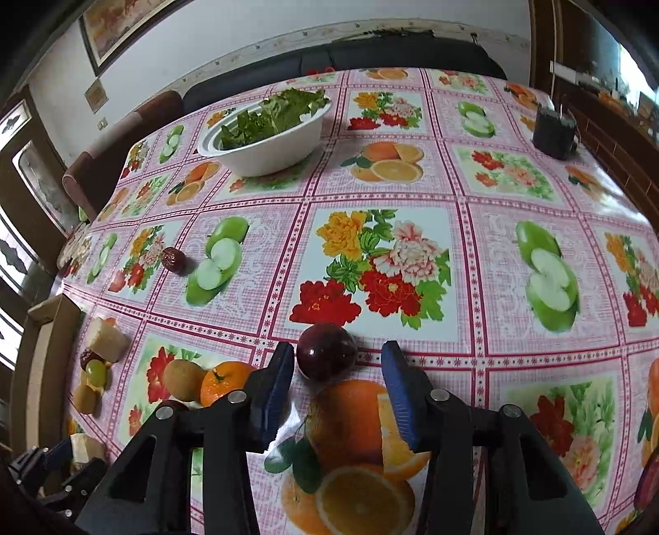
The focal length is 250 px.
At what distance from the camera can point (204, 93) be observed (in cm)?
102.8

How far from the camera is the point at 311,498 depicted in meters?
0.09

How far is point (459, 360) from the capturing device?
116mm

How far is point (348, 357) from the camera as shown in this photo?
0.384ft

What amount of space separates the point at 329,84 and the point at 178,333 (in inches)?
14.96

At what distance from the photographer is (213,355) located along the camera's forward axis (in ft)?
0.47

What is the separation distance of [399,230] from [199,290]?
15.4 cm

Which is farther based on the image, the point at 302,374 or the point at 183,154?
the point at 183,154

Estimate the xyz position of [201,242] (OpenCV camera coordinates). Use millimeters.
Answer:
(-121, -37, 204)

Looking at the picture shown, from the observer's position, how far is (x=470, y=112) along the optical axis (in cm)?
25.1

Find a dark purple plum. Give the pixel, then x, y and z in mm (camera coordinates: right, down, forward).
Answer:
(326,351), at (-4, 31, 114)

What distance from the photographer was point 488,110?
0.816 feet

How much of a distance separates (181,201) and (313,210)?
0.620ft

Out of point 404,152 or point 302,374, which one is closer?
point 302,374

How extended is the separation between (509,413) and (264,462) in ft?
0.38

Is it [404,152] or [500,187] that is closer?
[500,187]

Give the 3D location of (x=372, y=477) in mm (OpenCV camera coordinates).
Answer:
(17, 91, 93)

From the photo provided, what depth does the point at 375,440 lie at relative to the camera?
0.10m

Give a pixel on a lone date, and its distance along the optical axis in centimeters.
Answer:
[173, 260], 17.8 centimeters

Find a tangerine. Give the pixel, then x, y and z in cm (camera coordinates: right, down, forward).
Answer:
(225,381), at (-5.1, 4.5, 10.4)
